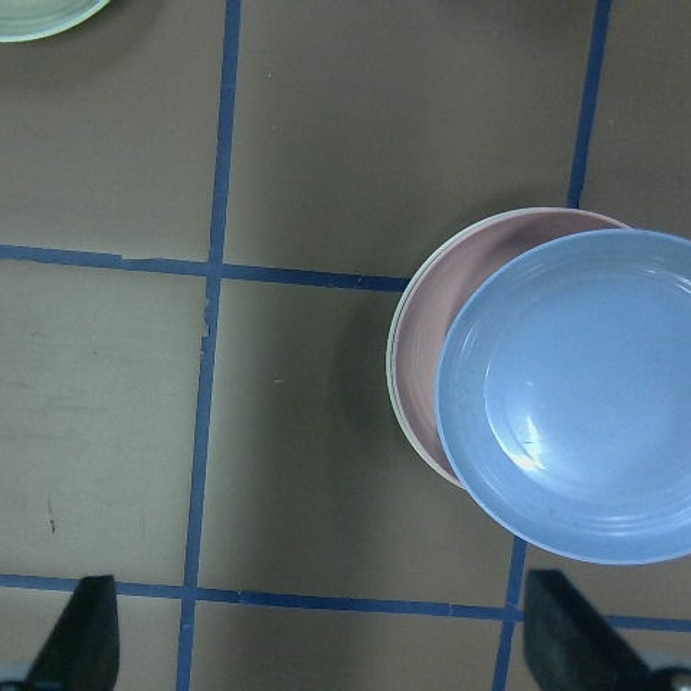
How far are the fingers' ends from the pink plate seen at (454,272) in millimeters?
328mm.

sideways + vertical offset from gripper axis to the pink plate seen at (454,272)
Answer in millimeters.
113mm right and 75mm up.

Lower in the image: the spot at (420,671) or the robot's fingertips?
The spot at (420,671).

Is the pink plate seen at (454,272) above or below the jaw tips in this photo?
Above.

